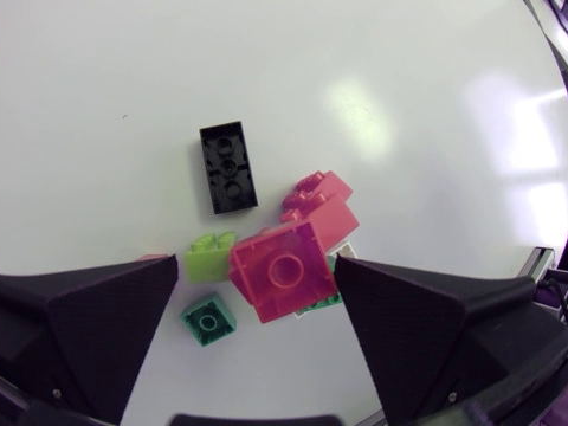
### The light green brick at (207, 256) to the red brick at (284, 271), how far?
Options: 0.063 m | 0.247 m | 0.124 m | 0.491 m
0.063 m

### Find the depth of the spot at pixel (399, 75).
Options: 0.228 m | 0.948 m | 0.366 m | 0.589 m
0.228 m

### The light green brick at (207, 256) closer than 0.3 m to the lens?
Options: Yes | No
Yes

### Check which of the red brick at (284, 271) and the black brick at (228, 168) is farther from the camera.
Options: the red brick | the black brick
the black brick

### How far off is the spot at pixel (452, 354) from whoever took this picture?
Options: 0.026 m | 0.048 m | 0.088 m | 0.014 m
0.048 m

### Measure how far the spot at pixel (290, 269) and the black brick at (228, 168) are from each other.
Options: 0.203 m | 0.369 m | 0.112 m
0.112 m

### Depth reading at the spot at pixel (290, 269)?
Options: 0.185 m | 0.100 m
0.100 m

